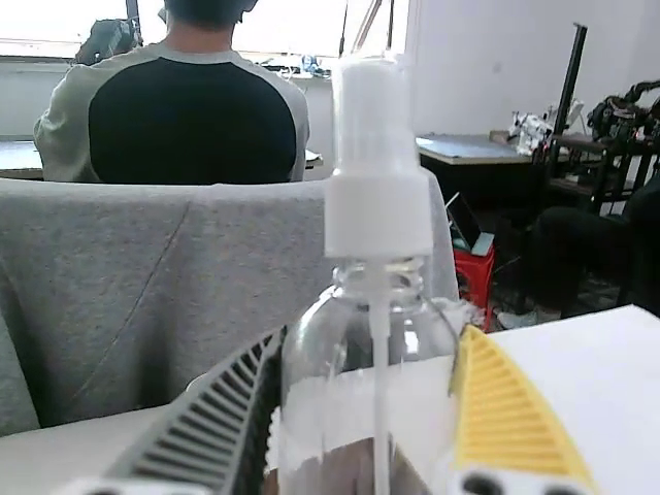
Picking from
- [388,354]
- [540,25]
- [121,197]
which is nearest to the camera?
[388,354]

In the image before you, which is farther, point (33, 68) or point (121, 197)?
point (33, 68)

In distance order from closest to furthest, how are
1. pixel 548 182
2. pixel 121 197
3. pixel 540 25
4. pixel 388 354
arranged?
pixel 388 354 → pixel 121 197 → pixel 548 182 → pixel 540 25

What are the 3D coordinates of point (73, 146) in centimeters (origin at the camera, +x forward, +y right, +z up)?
(70.4, -39.0, 15.3)

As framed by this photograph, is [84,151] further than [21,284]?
Yes

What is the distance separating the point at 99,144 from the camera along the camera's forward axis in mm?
688

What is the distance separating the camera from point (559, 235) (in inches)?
65.25

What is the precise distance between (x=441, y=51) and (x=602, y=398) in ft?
9.430

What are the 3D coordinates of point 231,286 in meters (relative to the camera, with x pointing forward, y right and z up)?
(0.490, -0.107, -0.040)

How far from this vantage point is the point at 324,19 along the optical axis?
9.816 feet

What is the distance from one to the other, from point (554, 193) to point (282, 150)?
1634 mm

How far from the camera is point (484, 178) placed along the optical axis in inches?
86.39

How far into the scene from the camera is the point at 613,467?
0.405 metres

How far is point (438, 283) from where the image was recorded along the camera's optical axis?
61.1 cm

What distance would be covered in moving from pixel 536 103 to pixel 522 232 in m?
1.505

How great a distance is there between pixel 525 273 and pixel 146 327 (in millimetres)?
1658

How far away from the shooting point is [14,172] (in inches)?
56.66

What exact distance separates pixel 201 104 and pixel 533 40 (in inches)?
115.96

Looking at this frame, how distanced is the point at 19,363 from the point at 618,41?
3.431 metres

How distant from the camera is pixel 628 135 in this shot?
5.494 feet

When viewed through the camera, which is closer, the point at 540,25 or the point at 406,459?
the point at 406,459

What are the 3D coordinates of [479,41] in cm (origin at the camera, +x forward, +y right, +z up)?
(298.3, 92.8, 131.6)

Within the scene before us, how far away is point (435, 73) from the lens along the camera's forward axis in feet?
9.792
